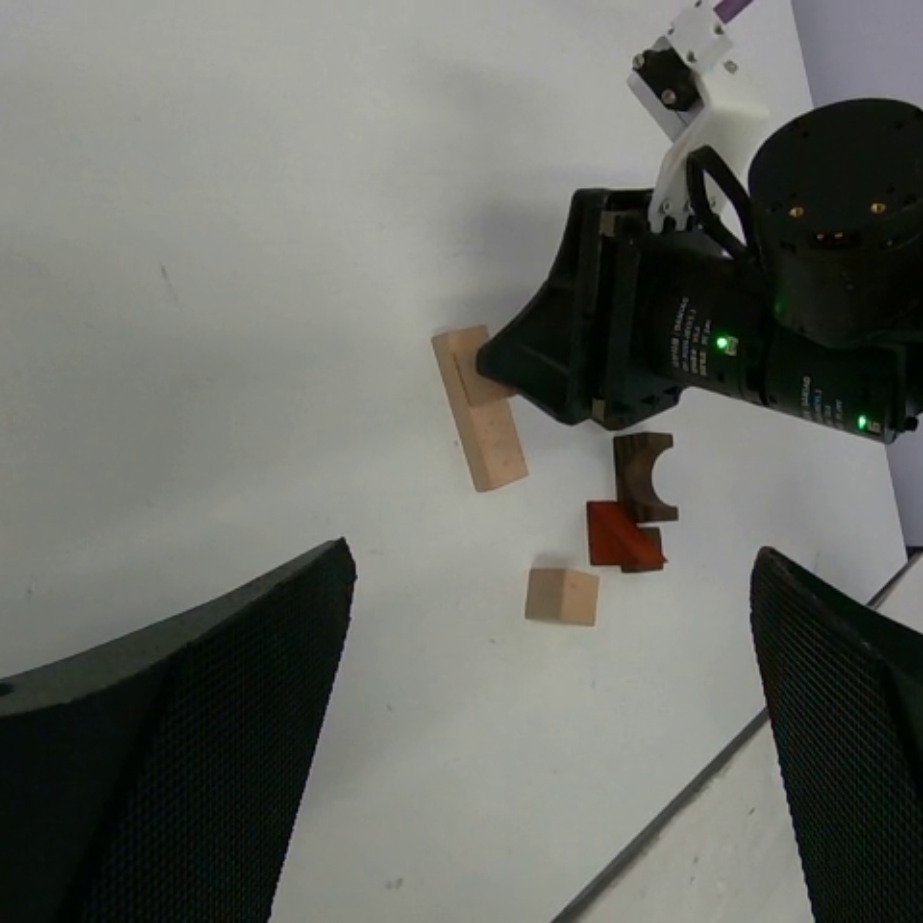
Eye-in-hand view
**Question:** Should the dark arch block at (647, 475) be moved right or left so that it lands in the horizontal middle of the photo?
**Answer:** Left.

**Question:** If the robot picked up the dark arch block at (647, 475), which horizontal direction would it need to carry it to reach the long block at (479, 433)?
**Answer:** Left.

